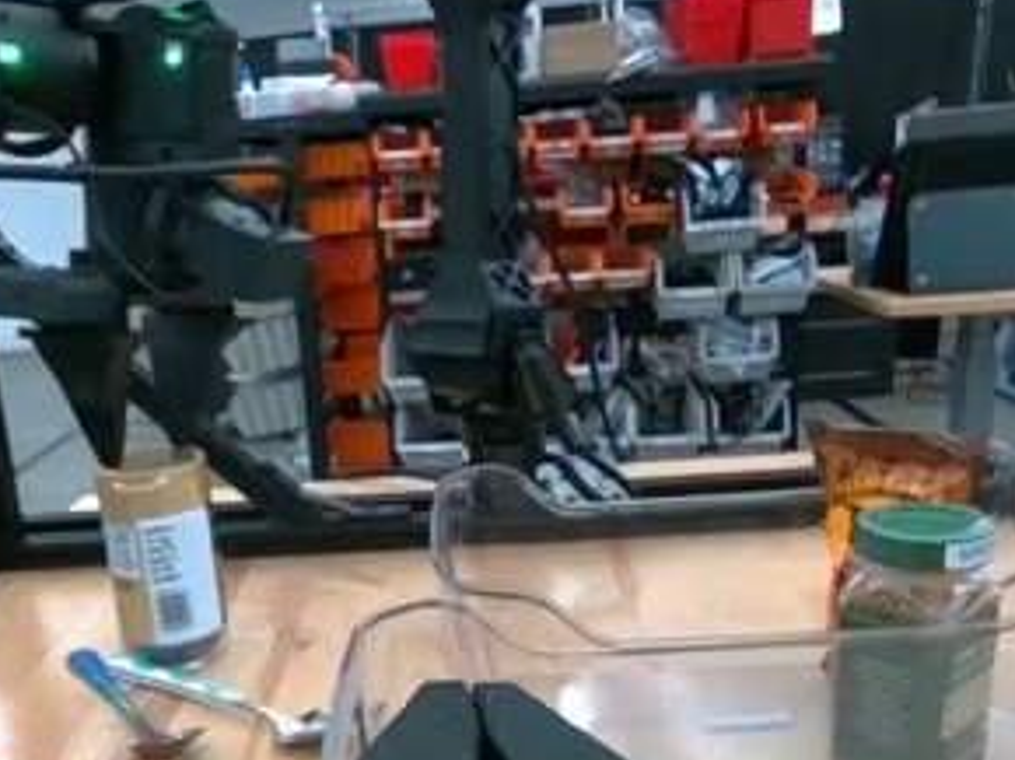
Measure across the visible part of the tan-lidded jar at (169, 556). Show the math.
Actual size ≈ 5.5 cm
Opposite edges: (111, 564), (215, 551)
Size in the image = √((215 − 111)² + (564 − 551)²) = 105 px
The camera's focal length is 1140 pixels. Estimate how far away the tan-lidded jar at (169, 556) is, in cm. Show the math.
Depth = focal length × actual size ÷ size in the image = 1140 × 5.5 ÷ 105 = 59.7 cm
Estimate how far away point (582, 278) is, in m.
2.234
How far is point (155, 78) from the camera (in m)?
0.523
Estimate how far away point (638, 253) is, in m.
2.222
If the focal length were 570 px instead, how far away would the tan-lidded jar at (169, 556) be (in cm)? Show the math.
Depth = focal length × actual size ÷ size in the image = 570 × 5.5 ÷ 105 = 29.9 cm
